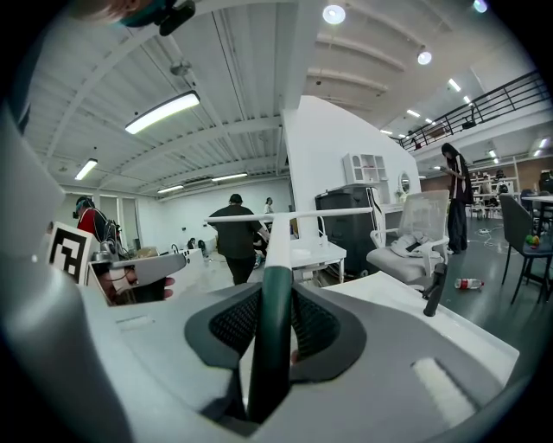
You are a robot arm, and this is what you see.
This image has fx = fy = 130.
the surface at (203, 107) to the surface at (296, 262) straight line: 240.2 cm.
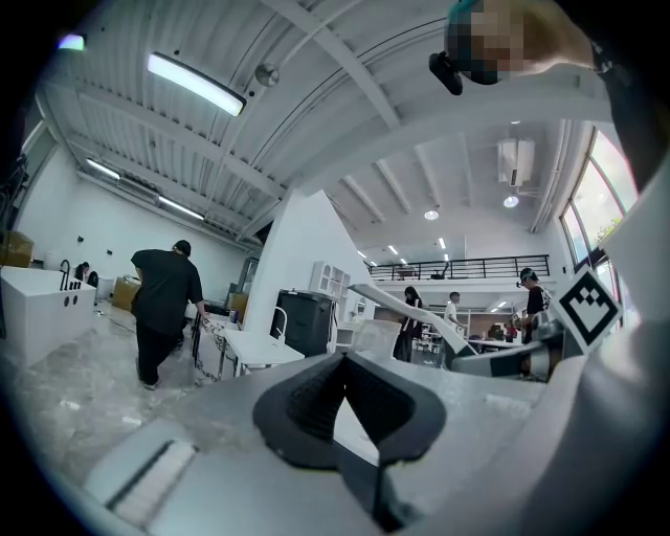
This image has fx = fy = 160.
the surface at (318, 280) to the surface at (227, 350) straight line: 195.3 cm.
